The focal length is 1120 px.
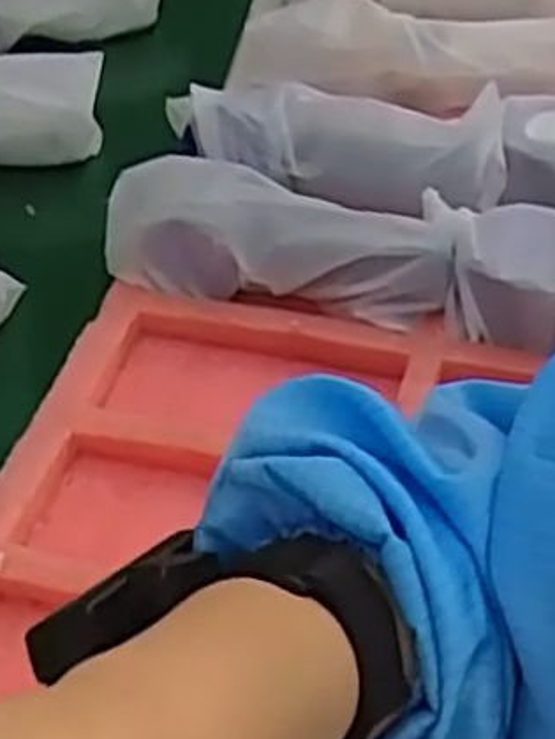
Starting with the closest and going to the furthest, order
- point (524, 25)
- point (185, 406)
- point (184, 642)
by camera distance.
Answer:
1. point (184, 642)
2. point (185, 406)
3. point (524, 25)

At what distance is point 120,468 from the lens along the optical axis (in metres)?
0.506

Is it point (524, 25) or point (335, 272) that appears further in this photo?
point (524, 25)

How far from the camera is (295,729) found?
291 mm

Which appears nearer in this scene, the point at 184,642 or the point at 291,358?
the point at 184,642

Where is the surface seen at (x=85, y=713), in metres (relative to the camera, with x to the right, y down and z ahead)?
(-0.044, 0.080, 0.257)

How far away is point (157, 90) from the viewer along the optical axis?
83.8 centimetres

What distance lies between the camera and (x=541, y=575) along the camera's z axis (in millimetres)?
305

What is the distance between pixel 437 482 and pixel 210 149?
29.7cm

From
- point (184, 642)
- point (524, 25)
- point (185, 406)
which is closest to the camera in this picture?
point (184, 642)

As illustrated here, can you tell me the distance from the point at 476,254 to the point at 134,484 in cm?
18.5

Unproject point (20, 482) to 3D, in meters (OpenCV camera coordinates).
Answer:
(-0.114, 0.050, 0.496)

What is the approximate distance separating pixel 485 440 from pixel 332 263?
0.188m

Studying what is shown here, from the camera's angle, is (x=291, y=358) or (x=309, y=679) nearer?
(x=309, y=679)

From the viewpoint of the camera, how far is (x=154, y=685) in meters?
0.271

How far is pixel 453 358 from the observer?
52.0 centimetres

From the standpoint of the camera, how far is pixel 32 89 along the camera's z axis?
0.649 m

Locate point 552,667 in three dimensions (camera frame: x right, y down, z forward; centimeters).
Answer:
(7.5, 8.2, 30.2)

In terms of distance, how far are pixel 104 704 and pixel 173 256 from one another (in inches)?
12.76

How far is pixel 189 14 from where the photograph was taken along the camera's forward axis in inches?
32.67

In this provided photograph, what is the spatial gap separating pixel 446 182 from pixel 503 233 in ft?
0.189

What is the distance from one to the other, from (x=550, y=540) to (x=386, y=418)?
0.075 meters

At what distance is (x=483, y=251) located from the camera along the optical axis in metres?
0.508
